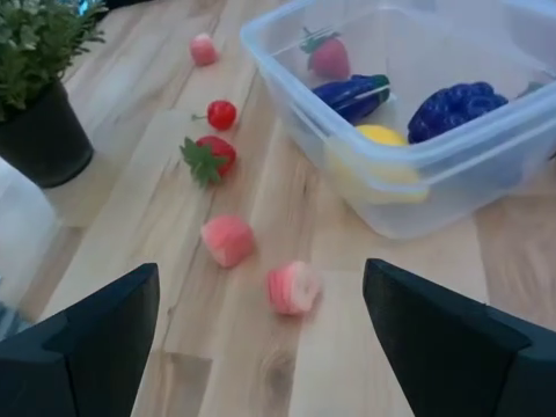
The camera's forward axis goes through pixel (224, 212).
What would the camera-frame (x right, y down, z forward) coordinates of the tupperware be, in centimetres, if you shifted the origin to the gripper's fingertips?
(14.1, -10.7, 8.4)
